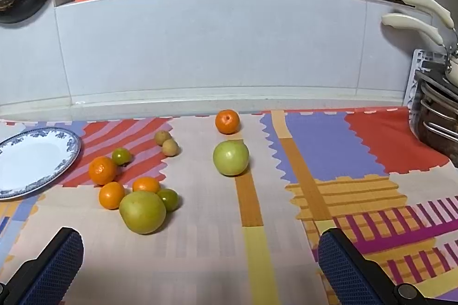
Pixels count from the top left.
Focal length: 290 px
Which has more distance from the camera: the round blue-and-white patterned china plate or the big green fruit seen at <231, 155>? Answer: The round blue-and-white patterned china plate is farther.
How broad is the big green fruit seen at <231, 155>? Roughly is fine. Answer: Best guess: 5cm.
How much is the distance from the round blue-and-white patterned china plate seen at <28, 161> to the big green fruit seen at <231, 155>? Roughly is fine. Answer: About 35cm apart.
